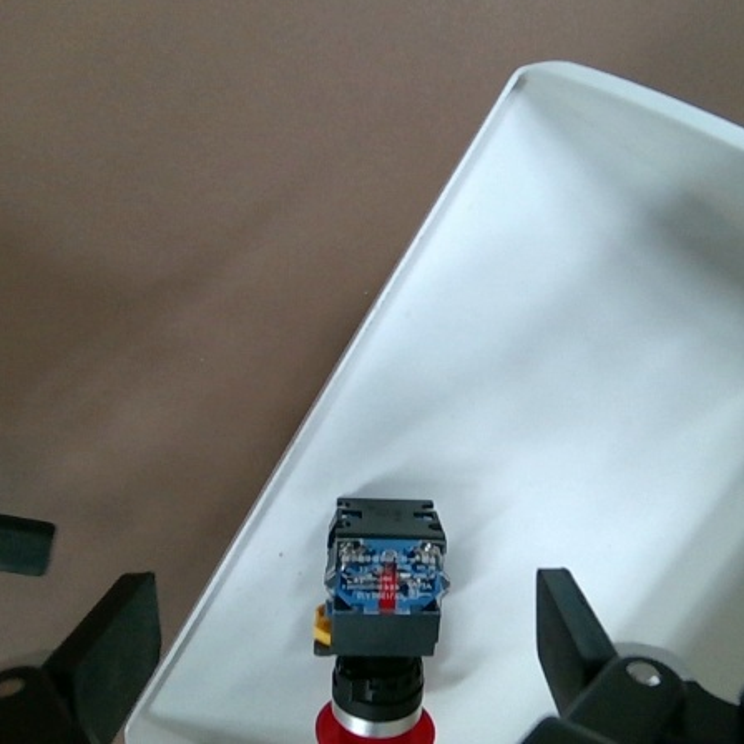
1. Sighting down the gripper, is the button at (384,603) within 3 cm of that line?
yes
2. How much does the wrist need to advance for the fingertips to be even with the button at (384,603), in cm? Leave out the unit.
2.0
